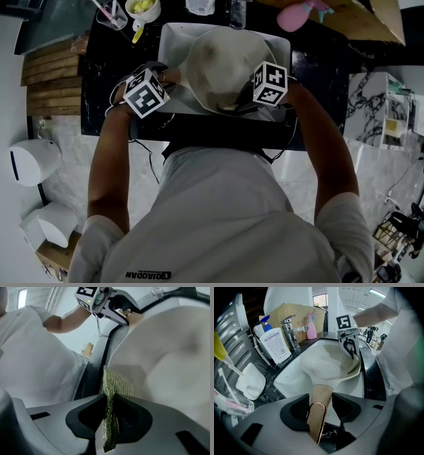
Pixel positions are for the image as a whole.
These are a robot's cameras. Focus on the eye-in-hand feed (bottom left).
### Please tell me the depth of the spot at 78,343 as seen from the camera. Use millimetres. Return JSON.
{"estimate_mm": 2465}

### Please tell me whether the spot at 121,357 or the spot at 62,310 is farther from the camera. Return JSON.
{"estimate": "spot at 62,310"}

### Camera-to-spot at 110,378 range? Use millimetres. Return JSON.
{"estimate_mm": 119}

### Work out how far the spot at 76,320 is from the camera's viewpoint. Use millimetres. Return JSON.
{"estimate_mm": 261}

